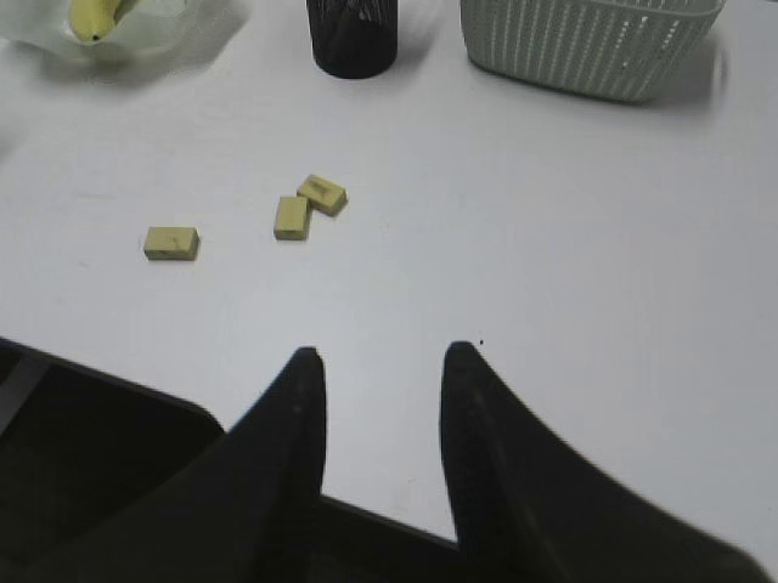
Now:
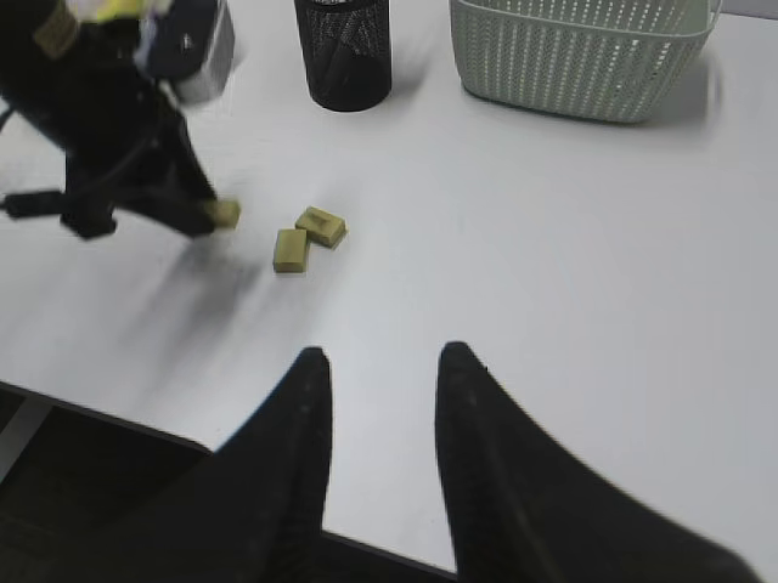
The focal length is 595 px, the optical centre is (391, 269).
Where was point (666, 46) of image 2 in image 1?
[675, 24]
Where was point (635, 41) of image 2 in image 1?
[644, 18]
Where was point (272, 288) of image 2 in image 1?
[273, 254]
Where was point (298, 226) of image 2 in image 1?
[299, 194]
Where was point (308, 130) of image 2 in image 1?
[311, 97]
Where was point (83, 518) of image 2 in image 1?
[76, 474]
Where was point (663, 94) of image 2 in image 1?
[669, 73]
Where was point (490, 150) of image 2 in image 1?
[493, 123]
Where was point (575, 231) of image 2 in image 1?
[575, 208]
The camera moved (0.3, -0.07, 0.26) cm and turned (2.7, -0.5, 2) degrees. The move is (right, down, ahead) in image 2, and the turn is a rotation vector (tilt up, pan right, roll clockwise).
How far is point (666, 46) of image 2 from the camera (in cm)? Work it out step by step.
Same point in image 1: (675, 24)
Lens distortion: small
Without the rotation = (675, 24) rotated by (-2.7, 0.5, -2) degrees = (668, 46)
Disparity in x = 668 − 666 = 2 px, too small to triangulate
Depth ≈ 41.1 cm
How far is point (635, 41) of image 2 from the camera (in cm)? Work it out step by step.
Same point in image 1: (644, 18)
Lens distortion: small
Without the rotation = (644, 18) rotated by (-2.7, 0.5, -2) degrees = (637, 41)
Disparity in x = 637 − 635 = 2 px, too small to triangulate
Depth ≈ 41.2 cm
